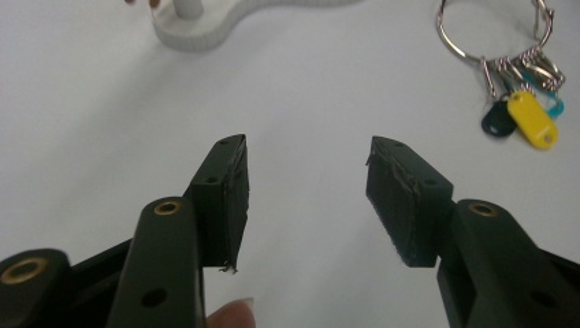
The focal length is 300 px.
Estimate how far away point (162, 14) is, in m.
0.219
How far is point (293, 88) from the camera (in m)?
0.218
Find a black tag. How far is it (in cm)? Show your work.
Pixel: (498, 123)
Endpoints: (491, 108), (503, 136)
Size in the image = sqrt((503 - 491)**2 + (136 - 108)**2) = 30 px
True size ~ 2.2 cm
Depth = focal length * true size / size in the image = 300 * 2.2 / 30 = 22.0 cm
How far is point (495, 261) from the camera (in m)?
0.058
